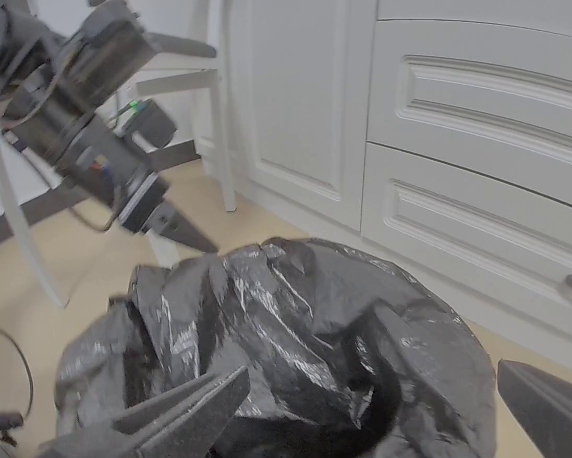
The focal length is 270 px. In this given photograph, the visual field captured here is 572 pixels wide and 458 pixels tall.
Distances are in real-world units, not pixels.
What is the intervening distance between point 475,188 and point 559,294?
0.634ft

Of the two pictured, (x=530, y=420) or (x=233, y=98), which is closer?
(x=530, y=420)

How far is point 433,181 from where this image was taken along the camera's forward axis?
338 millimetres

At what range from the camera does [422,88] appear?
297mm

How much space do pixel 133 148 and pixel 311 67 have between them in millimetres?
355

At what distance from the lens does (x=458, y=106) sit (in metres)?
0.268

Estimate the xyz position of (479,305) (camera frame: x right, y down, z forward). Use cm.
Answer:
(30.3, 12.6, 34.6)

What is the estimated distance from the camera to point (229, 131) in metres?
0.771

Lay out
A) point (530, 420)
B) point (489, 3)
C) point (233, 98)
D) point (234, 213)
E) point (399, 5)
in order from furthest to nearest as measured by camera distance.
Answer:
point (234, 213), point (233, 98), point (399, 5), point (489, 3), point (530, 420)

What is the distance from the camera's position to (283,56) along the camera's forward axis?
485 millimetres

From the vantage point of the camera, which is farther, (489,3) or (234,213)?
(234,213)

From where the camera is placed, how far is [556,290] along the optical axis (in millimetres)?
233

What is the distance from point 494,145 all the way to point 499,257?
15.9cm

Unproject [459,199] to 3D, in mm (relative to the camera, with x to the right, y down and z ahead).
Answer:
(232, -42, 315)

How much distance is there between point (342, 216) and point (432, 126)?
0.843 ft

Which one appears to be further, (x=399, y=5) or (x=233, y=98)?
(x=233, y=98)

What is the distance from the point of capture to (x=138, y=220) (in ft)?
0.671

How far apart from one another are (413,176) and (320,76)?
0.238m

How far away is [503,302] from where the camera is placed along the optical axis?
30.7 centimetres

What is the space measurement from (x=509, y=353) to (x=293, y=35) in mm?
674

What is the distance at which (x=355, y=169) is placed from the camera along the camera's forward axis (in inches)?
17.74

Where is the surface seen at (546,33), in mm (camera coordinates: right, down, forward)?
(246, -210, 151)

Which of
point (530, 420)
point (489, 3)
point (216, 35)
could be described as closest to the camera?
point (530, 420)
